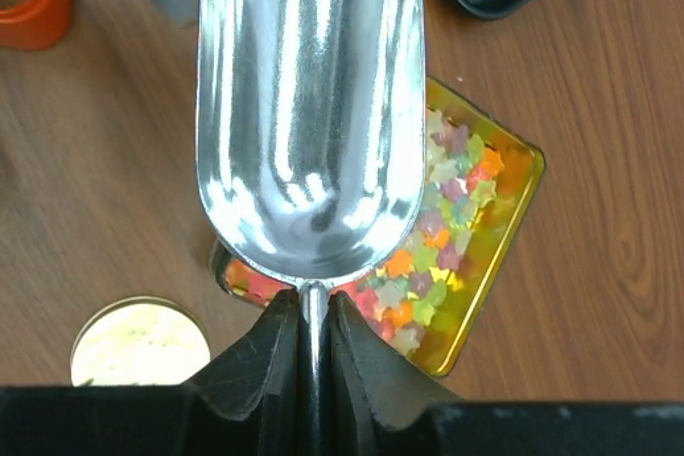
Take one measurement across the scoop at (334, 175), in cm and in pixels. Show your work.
Real size: about 5.4 cm
Edge pixels: (198, 175), (423, 175)
Size in the image = 423 - 198 = 225 px
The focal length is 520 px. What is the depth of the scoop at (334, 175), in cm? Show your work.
Depth = focal length * real size / size in the image = 520 * 5.4 / 225 = 12.5 cm
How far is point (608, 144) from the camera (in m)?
0.434
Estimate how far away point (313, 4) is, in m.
0.119
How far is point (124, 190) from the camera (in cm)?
31.4
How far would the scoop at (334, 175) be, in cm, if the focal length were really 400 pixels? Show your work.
Depth = focal length * real size / size in the image = 400 * 5.4 / 225 = 9.6 cm
